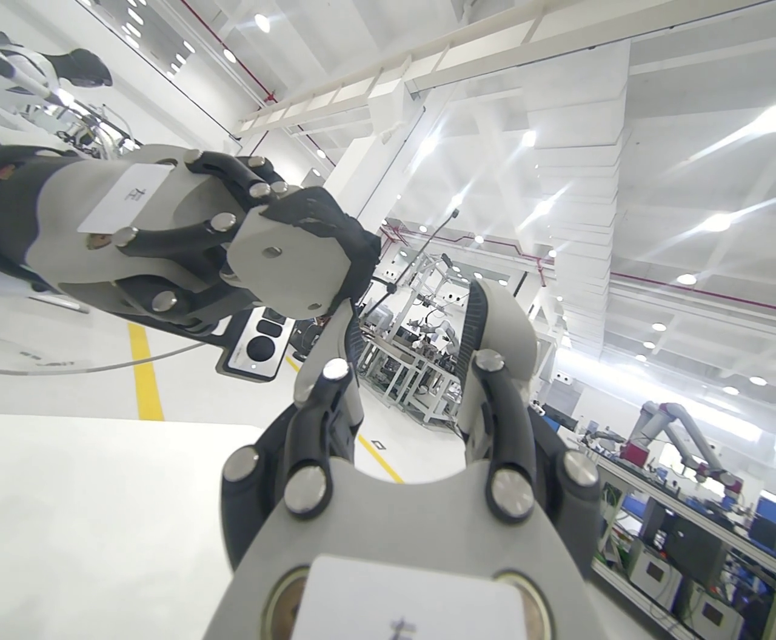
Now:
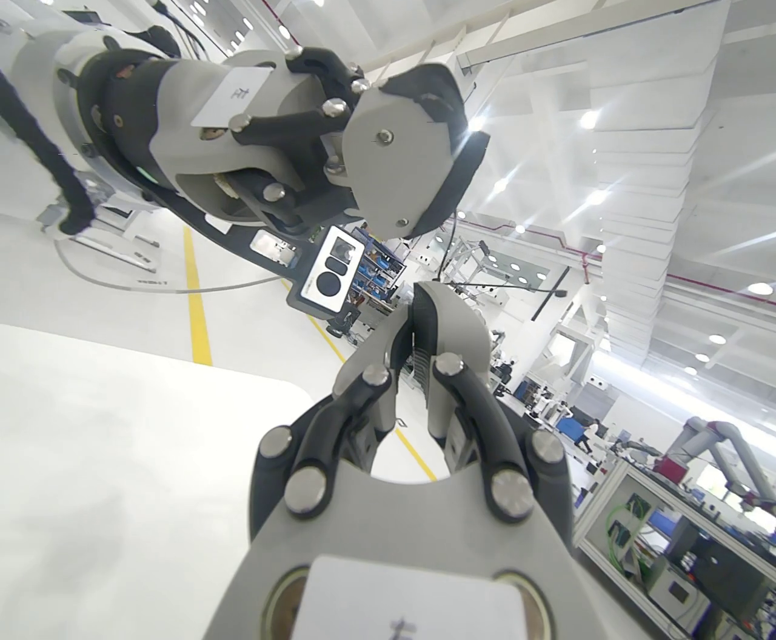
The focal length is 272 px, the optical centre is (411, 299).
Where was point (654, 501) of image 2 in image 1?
[624, 487]
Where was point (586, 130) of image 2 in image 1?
[527, 148]
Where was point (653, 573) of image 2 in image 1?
[631, 557]
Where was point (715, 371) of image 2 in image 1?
[661, 356]
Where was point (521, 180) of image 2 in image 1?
[475, 194]
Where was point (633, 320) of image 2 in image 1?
[587, 316]
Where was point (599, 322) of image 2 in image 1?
[558, 321]
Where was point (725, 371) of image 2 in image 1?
[669, 355]
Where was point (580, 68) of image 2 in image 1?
[516, 94]
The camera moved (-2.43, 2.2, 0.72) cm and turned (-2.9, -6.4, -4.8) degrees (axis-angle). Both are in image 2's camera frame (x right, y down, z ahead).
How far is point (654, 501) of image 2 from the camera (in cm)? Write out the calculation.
Same point in image 1: (624, 487)
Lens distortion: small
Corrected for the turn = (624, 487) rotated by (2.9, 6.4, 4.8) degrees = (651, 503)
Shift in x = 651 - 654 = -3 px, too small to triangulate
Depth ≈ 219.2 cm
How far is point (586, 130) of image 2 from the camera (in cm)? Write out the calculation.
Same point in image 1: (527, 148)
Lens distortion: small
Corrected for the turn = (527, 148) rotated by (2.9, 6.4, 4.8) degrees = (583, 132)
Shift in x = 583 - 586 = -3 px, too small to triangulate
Depth ≈ 354.2 cm
